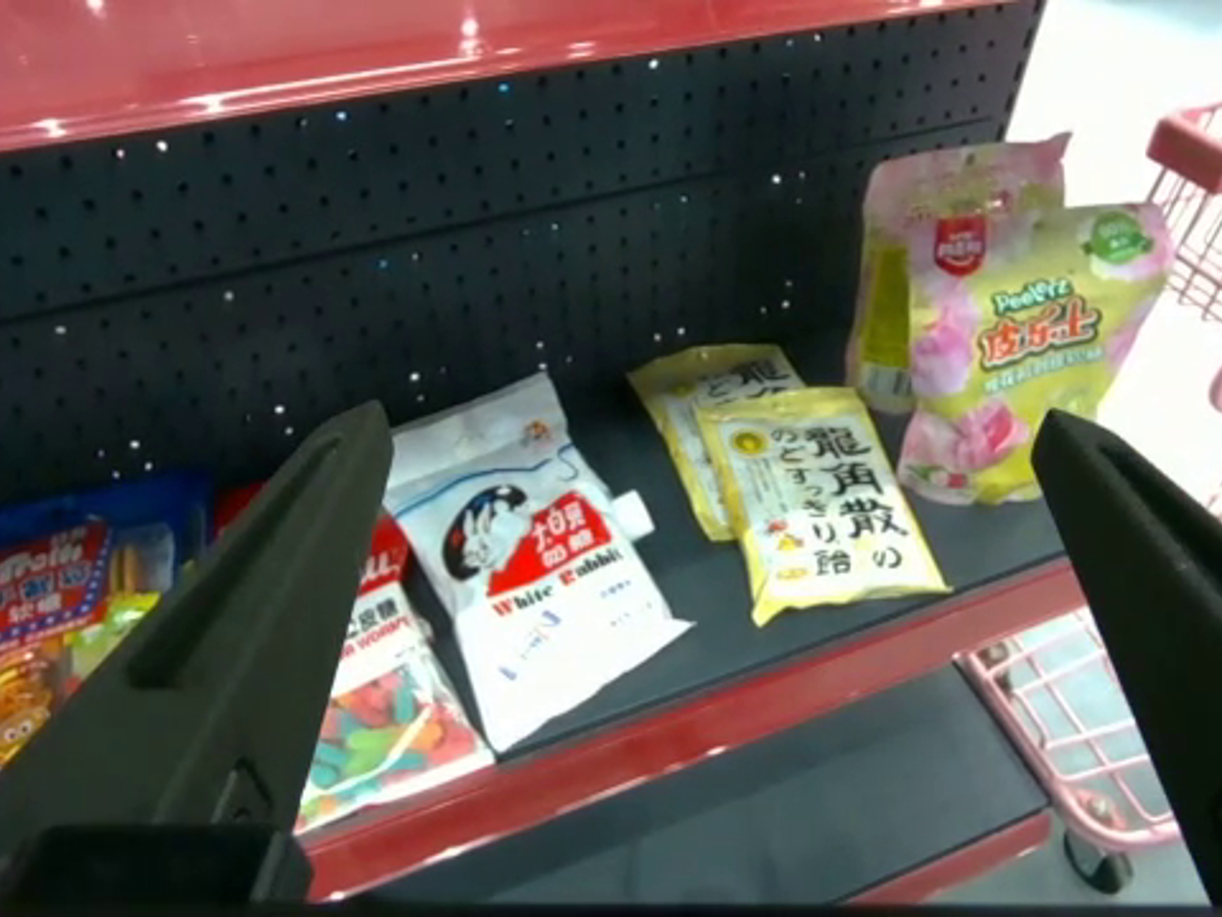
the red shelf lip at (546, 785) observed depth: 19.0 inches
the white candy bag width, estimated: 4.9 inches
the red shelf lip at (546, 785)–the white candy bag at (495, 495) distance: 7.1 inches
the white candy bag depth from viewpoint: 21.2 inches
